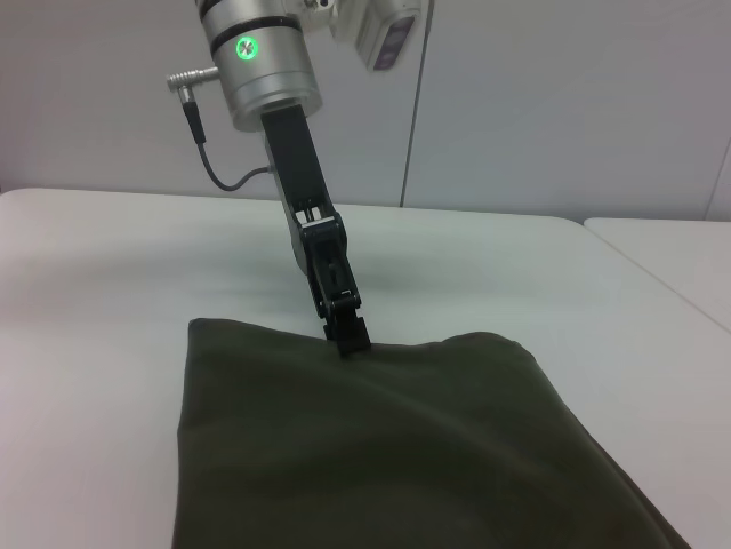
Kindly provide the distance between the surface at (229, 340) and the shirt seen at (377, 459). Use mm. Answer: 139 millimeters
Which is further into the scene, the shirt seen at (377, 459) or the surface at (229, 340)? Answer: The surface at (229, 340)
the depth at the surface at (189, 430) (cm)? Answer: 35.4 centimeters
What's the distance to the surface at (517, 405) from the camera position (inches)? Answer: 16.0 inches
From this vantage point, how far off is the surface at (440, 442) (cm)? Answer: 35.9 centimeters
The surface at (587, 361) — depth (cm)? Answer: 48.7 centimeters
